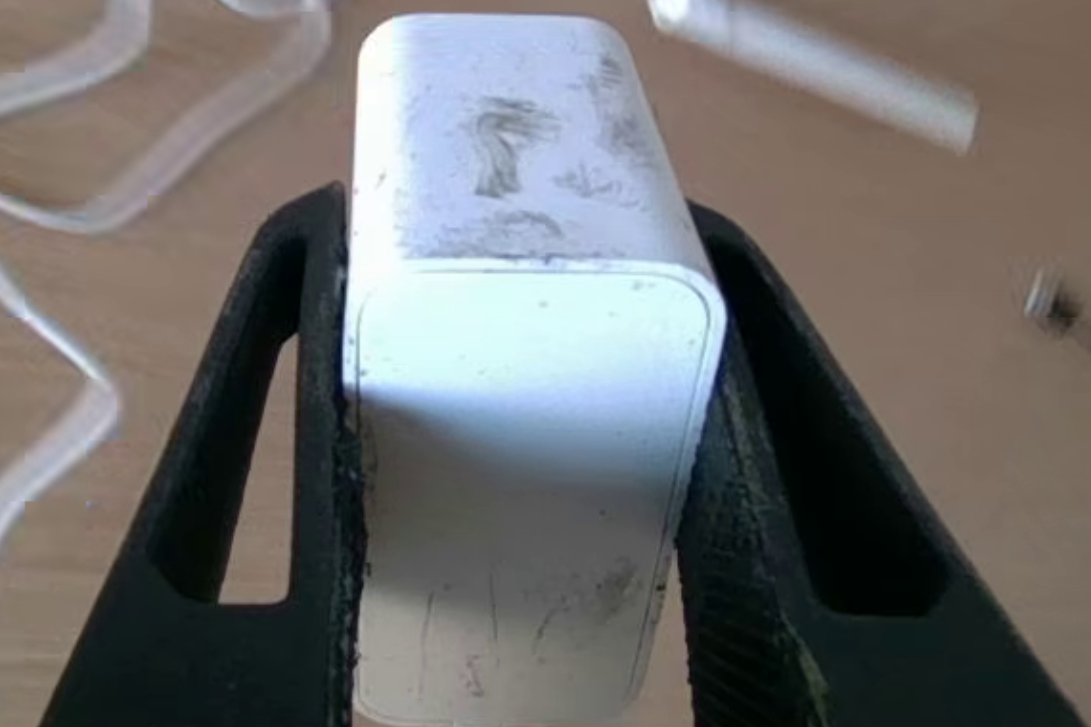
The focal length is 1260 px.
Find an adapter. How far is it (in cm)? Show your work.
Location: (517, 351)
Edge pixels: (343, 373), (718, 373)
Size in pixels = 718 − 343 = 375 px
Physical size ≈ 2.9 cm
Depth = focal length × physical size ÷ size in pixels = 1260 × 2.9 ÷ 375 = 9.7 cm
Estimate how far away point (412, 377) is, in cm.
9.8
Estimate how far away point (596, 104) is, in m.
0.111
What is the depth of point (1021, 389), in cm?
55.9
